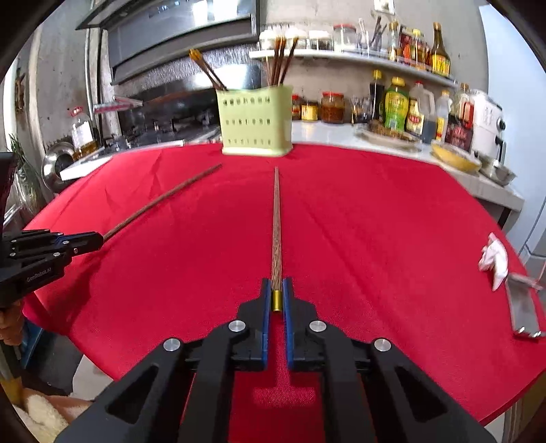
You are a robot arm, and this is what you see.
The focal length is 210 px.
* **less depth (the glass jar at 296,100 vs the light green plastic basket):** The light green plastic basket
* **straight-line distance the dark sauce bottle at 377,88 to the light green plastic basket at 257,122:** 611 mm
